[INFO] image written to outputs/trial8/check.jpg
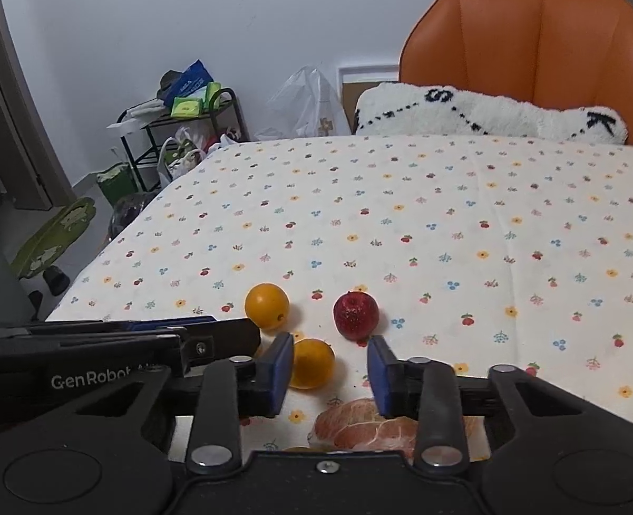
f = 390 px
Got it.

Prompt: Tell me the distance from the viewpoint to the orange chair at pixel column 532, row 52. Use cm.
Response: 55.0 cm.

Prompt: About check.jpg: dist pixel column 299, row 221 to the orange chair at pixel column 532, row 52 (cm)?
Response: 57.2 cm.

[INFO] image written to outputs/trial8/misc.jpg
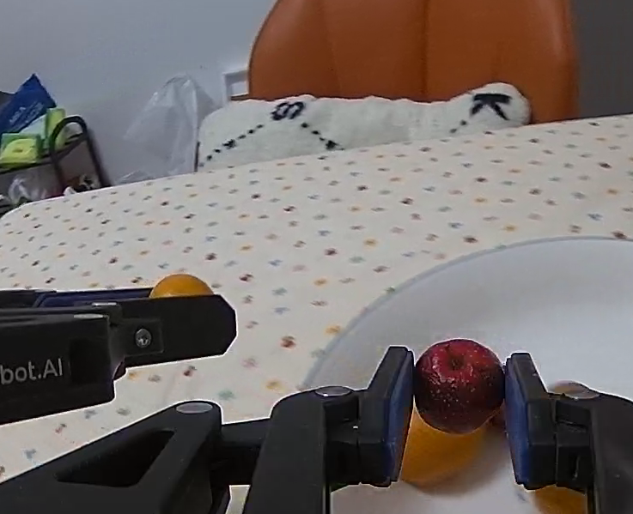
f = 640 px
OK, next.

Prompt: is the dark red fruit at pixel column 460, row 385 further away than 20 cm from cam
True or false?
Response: False.

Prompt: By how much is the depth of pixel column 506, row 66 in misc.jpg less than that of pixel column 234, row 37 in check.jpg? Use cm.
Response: 83.4 cm.

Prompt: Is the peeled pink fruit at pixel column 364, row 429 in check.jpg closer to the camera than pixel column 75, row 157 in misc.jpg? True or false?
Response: True.

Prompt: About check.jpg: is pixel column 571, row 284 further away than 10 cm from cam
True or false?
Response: True.

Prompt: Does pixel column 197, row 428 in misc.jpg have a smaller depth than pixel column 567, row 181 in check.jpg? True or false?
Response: True.

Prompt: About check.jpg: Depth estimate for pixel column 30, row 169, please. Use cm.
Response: 214.1 cm.

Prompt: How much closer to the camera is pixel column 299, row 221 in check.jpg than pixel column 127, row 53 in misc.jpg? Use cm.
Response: 152.0 cm.

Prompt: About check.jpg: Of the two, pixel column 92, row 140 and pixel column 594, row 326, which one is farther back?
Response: Pixel column 92, row 140.

